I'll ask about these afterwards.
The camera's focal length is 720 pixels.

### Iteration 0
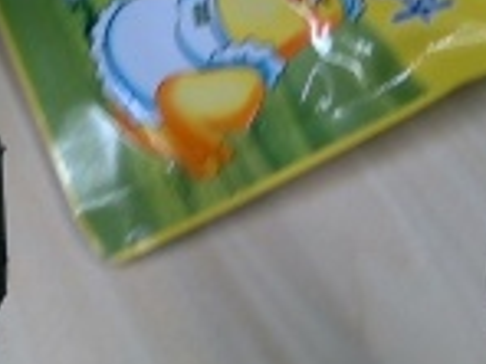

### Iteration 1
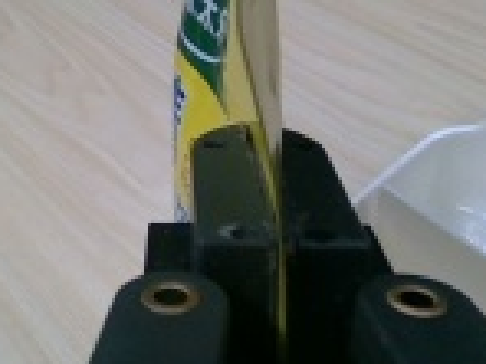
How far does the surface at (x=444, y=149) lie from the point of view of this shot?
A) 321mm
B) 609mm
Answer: A) 321mm
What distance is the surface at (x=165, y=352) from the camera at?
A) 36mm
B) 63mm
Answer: B) 63mm
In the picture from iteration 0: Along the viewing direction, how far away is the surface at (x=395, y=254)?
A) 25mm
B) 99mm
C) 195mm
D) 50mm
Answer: C) 195mm
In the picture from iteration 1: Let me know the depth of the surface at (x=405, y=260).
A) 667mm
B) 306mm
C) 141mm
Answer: B) 306mm
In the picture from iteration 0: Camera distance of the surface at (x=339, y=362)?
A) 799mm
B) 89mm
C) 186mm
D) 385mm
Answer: C) 186mm
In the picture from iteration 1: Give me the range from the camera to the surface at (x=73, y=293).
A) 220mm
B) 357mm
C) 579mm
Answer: B) 357mm
